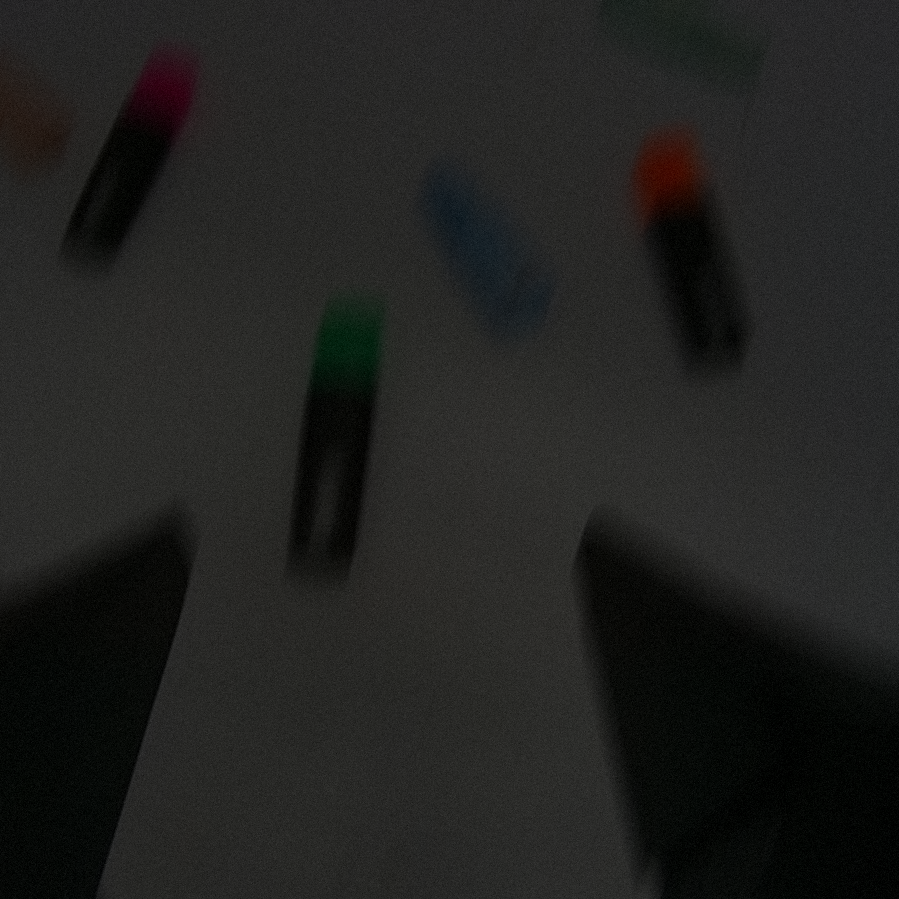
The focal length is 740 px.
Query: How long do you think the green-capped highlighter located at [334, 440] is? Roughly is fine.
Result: roughly 11 cm
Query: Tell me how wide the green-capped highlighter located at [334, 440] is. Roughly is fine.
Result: roughly 3 cm
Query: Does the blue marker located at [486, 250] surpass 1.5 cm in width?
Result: yes
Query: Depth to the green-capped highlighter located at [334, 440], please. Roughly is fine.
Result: roughly 28 cm
